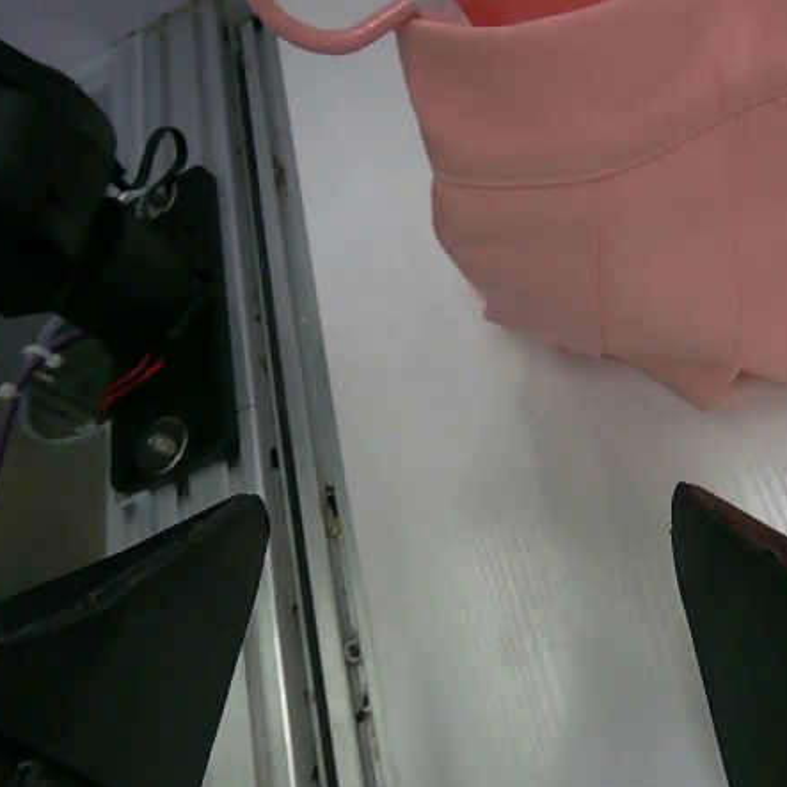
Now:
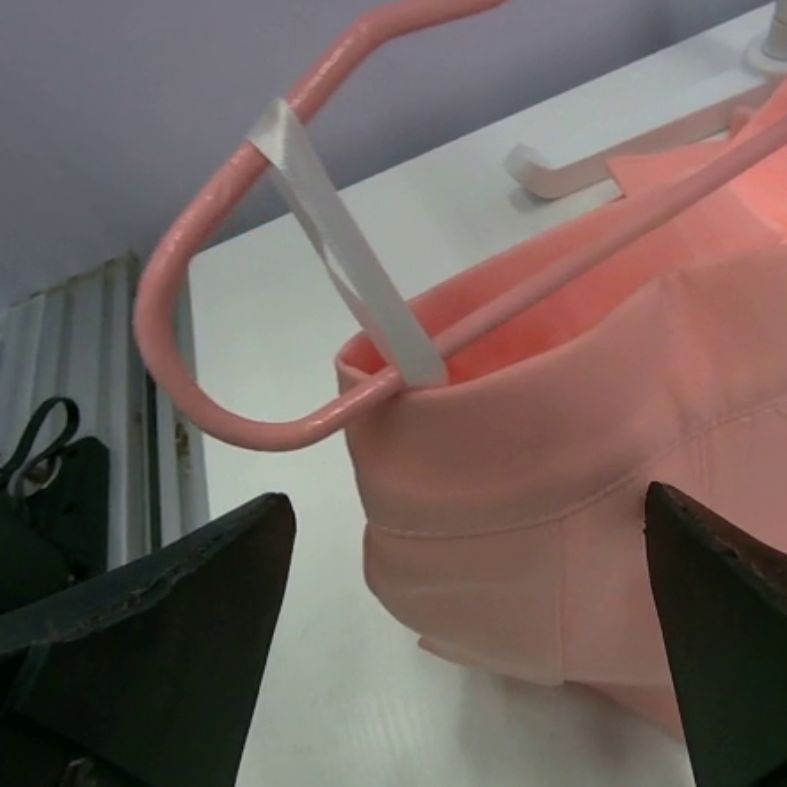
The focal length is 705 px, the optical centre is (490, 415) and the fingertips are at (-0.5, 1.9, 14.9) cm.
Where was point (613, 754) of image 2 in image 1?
[646, 419]
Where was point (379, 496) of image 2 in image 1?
[437, 143]
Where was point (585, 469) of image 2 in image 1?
[622, 134]
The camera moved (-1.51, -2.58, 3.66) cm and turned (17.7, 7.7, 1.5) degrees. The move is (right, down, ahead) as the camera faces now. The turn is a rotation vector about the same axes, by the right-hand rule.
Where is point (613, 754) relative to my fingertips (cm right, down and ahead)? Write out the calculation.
In image 1: (646, 419)
Lens distortion: small
Corrected for the turn = (646, 419) rotated by (-17.7, -7.7, -1.5) degrees = (556, 639)
Disparity in y = 639 − 754 = -115 px
Pixels from centre = 639 − 415 = 224 px
Depth = (focal length × move down − pixels from centre × move ahead) / disparity = (705 × (-2.58) − 224 × 3.66) / (-115) = (-1818.9 − 819.84) / (-115) = -2638.74 / (-115) = 22.9 cm
Right of the camera ≈ 4.1 cm
Down from the camera ≈ 11.2 cm
Offset = (right, down, depth) − fingertips = (4.1, 11.2, 22.9) − (-0.5, 1.9, 14.9) = (4.6, 9.3, 8.0) cm
Between the fingers? no
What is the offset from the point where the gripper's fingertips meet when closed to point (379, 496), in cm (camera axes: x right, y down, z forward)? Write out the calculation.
In image 1: (437, 143)
Lens distortion: small
Corrected for the turn = (437, 143) rotated by (-17.7, -7.7, -1.5) degrees = (342, 373)
Disparity in y = 373 − 496 = -123 px
Pixels from centre = 373 − 415 = -42 px
Depth = (focal length × move down − pixels from centre × move ahead) / disparity = (705 × (-2.58) − (-42) × 3.66) / (-123) = (-1818.9 − (-153.72)) / (-123) = -1665.18 / (-123) = 13.5 cm
Right of the camera = (x − centre x) × depth / focal length = (379 − 490) × 13.5 / 705 = -2.1 cm
Down from the camera = (y − centre y) × depth / focal length = (496 − 415) × 13.5 / 705 = 1.6 cm
Offset = (right, down, depth) − fingertips = (-2.1, 1.6, 13.5) − (-0.5, 1.9, 14.9) = (-1.6, -0.3, -1.4) cm
Between the fingers? maybe
